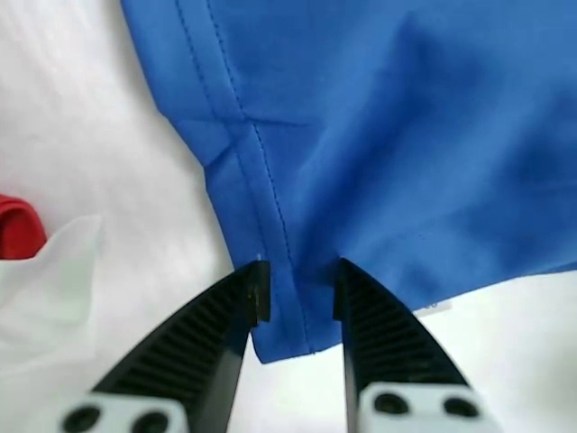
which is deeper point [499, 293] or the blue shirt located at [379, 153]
point [499, 293]

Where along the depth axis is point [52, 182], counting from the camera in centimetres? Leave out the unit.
13.5

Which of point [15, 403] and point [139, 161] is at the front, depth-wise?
point [139, 161]

